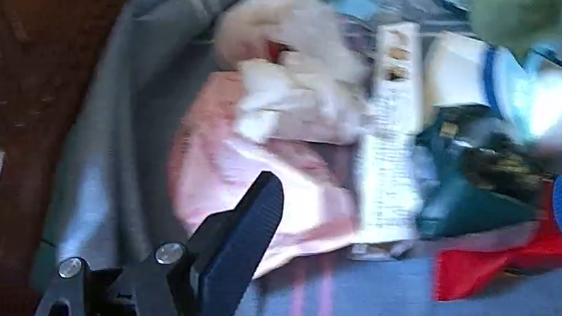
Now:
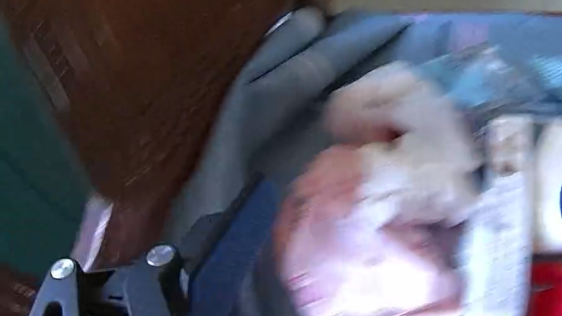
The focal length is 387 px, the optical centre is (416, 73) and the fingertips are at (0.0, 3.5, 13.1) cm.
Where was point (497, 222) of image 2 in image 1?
[384, 130]
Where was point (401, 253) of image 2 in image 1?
[293, 175]
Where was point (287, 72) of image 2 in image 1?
[176, 6]
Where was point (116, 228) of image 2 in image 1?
[10, 175]
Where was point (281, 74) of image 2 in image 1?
[170, 8]
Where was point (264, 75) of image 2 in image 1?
[153, 8]
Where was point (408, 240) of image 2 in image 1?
[298, 161]
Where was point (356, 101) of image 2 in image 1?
[239, 19]
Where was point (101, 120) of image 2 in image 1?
out of view
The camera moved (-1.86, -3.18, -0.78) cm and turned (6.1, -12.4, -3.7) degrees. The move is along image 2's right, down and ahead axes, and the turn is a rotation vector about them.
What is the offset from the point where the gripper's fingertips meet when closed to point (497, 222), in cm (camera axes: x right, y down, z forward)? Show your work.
In image 1: (384, 130)
Lens distortion: too large to triangulate
Depth by eye ~ 20.3 cm
Right of the camera ~ 4.6 cm
Down from the camera ~ 8.4 cm
Offset = (right, down, depth) - fingertips = (4.6, 8.4, 20.3) - (0.0, 3.5, 13.1) = (4.6, 4.9, 7.2) cm
Between the fingers? no
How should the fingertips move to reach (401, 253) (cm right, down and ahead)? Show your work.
In image 1: (293, 175)
Lens distortion: too large to triangulate
Depth by eye ~ 19.5 cm
Right of the camera ~ -0.8 cm
Down from the camera ~ 9.9 cm
Offset = (right, down, depth) - fingertips = (-0.8, 9.9, 19.5) - (0.0, 3.5, 13.1) = (-0.8, 6.4, 6.4) cm
Between the fingers? no
